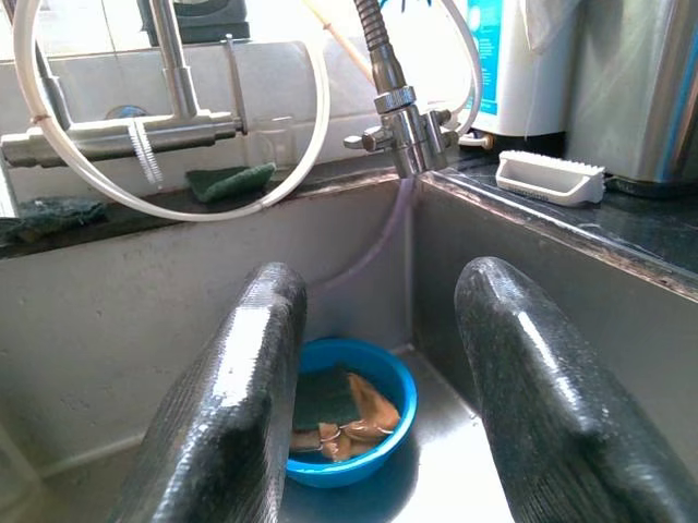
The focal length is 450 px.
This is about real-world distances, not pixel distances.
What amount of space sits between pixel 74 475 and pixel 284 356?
437 millimetres

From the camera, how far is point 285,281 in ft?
0.28

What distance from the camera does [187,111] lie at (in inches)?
14.00

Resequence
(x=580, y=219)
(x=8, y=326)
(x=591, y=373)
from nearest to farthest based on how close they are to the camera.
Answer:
1. (x=591, y=373)
2. (x=580, y=219)
3. (x=8, y=326)

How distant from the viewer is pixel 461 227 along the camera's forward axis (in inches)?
14.75

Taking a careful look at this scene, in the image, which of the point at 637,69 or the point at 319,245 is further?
the point at 319,245

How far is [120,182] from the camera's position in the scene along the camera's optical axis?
364 millimetres

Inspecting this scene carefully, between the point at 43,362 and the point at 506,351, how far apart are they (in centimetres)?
40.7

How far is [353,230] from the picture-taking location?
435 mm

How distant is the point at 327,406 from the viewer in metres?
0.41

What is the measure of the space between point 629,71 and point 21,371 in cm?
51.2

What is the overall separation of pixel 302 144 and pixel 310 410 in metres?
0.25

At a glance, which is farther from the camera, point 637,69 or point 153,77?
point 153,77

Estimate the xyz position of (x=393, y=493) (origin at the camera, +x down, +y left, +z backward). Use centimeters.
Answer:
(19.4, -3.1, -35.8)

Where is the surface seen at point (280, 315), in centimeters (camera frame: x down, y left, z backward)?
(1.0, 1.2, -7.2)

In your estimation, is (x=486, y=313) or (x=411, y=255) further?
(x=411, y=255)

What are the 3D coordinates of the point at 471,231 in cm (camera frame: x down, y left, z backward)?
(-2.0, -9.5, -36.3)

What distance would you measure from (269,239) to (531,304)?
348mm

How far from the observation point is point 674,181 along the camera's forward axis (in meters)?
0.31

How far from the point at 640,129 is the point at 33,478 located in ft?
1.82

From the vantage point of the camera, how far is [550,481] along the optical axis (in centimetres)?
6.1

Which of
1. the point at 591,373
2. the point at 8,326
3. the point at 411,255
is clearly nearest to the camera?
the point at 591,373

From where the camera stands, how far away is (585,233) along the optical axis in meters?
0.27
